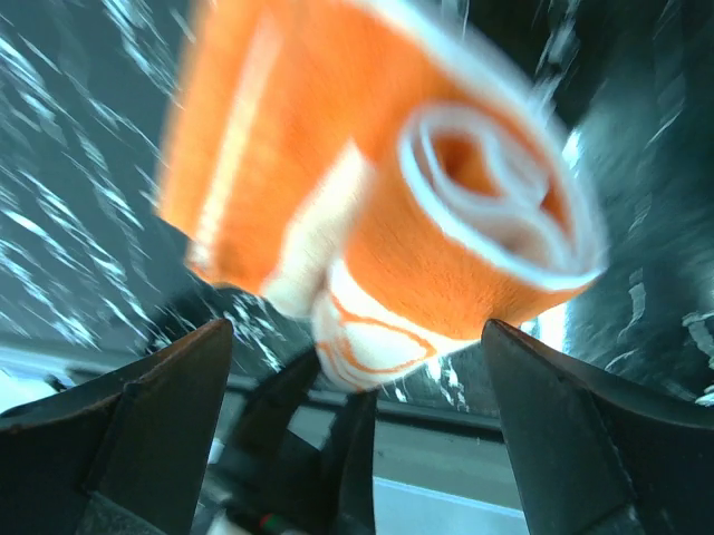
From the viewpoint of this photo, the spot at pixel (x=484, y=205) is 14 cm away.
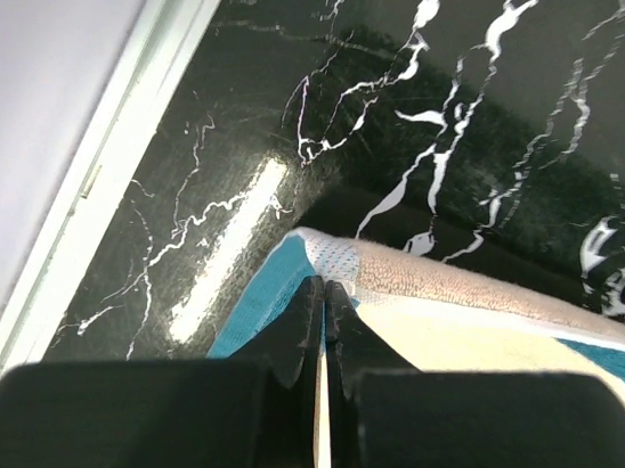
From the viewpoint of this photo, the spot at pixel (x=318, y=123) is 21 cm away.
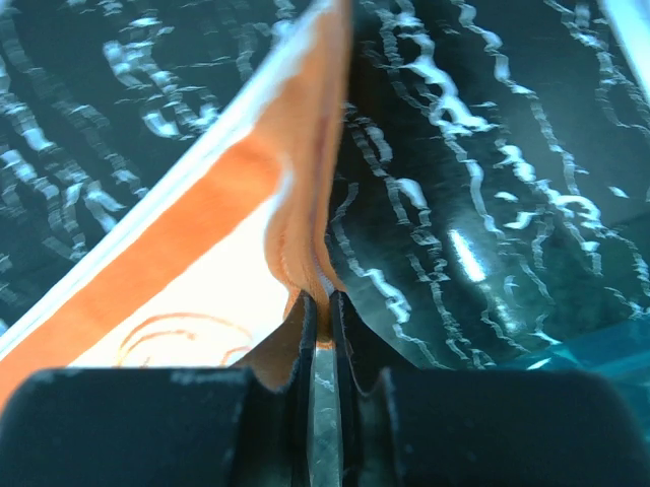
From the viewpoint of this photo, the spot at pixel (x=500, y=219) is 28 cm away.
